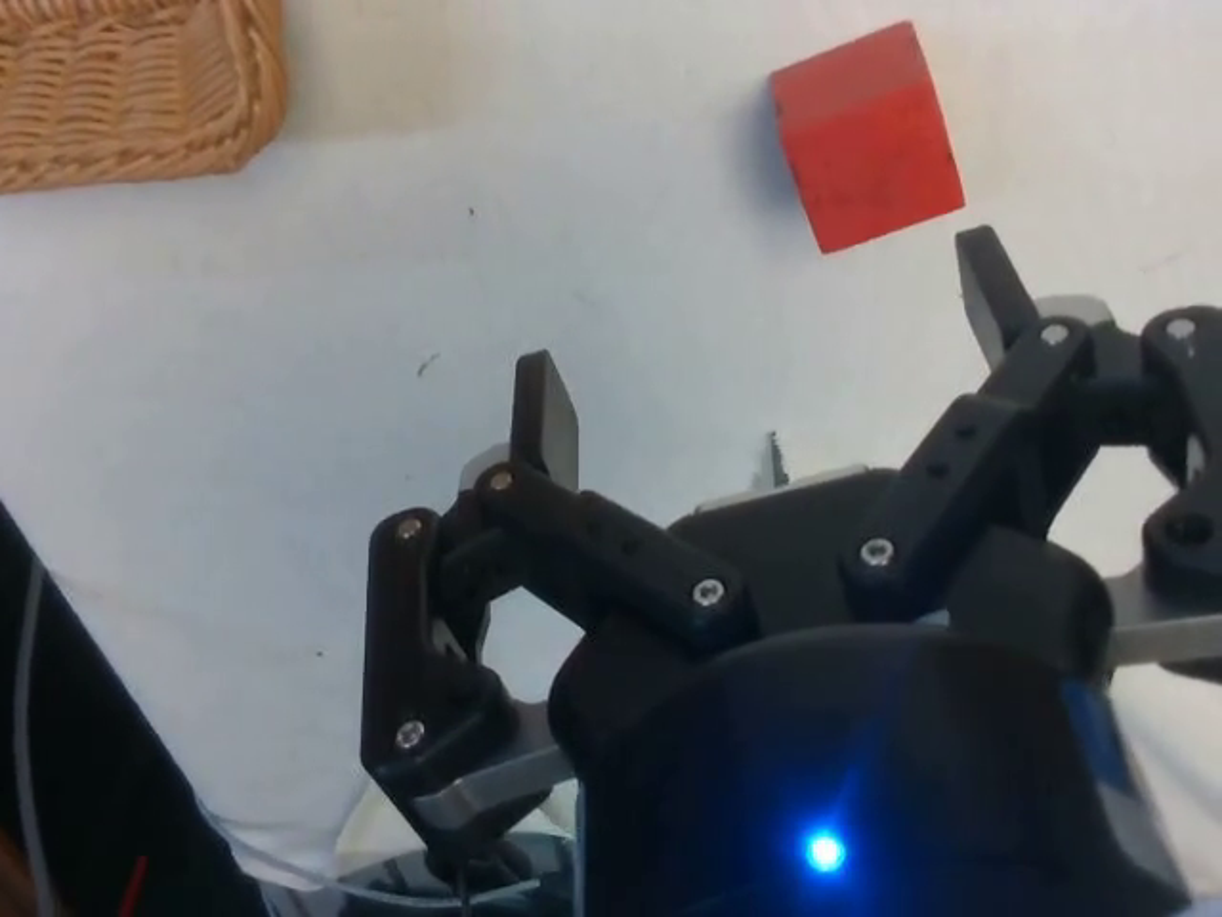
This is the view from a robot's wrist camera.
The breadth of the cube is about 4.9 cm.
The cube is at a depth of 37.1 cm.
